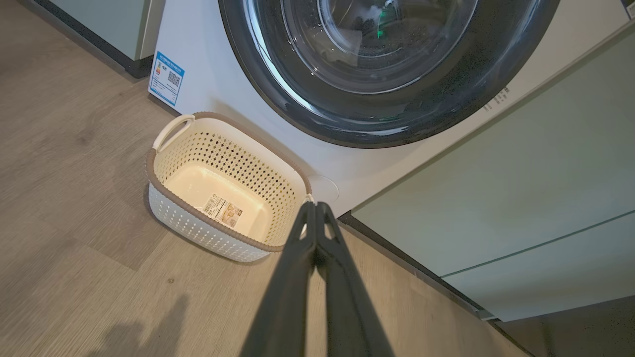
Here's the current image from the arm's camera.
How much distance separates the camera from the spot at pixel x=150, y=141? Report lengths in centimetres. Format: JSON
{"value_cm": 54.9}
Work out how far the spot at pixel x=230, y=192 is from the camera's viewpoint. Report lengths in centimetres. Format: JSON
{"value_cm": 59.3}
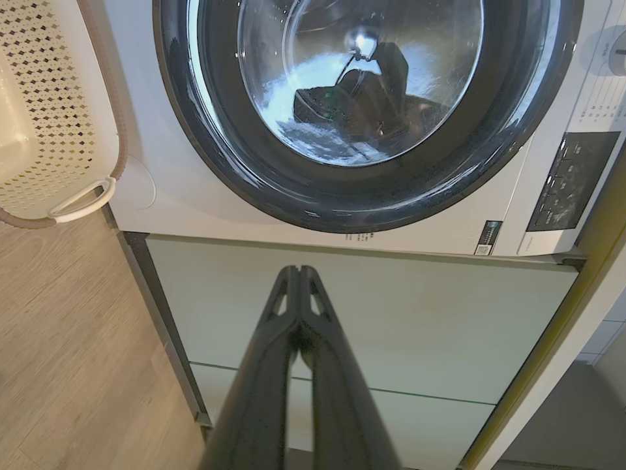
How much distance separates the camera from the spot at pixel x=89, y=190? Report lengths in centimetres. Format: JSON
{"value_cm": 41.6}
Work out how far the spot at pixel x=370, y=186 is from the camera's viewpoint. Report lengths in centimetres. Format: JSON
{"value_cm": 46.2}
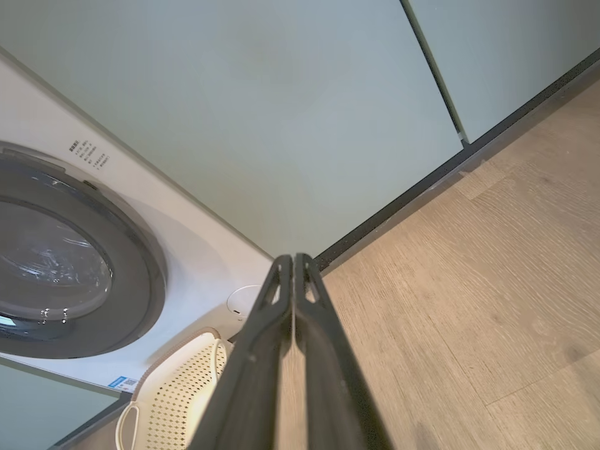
How much distance separates the camera from the spot at pixel x=328, y=89? Report lengths in centimetres. Format: JSON
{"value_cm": 44.3}
Work out how far the spot at pixel x=349, y=310 is from the camera's viewpoint. Report lengths in centimetres. Format: JSON
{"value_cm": 61.6}
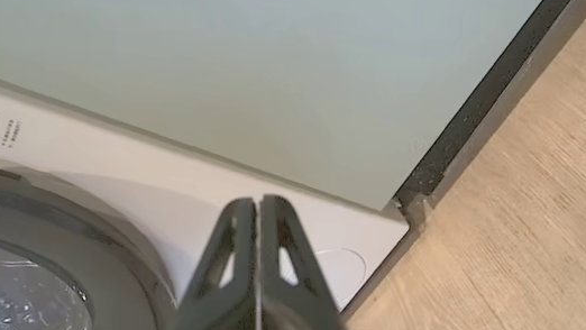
How much distance separates the camera from the spot at pixel x=8, y=150? Report lengths in centimetres. Format: JSON
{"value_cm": 47.3}
Work out how far the spot at pixel x=286, y=170 is from the camera's viewpoint. Report lengths in centimetres. Format: JSON
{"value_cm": 57.0}
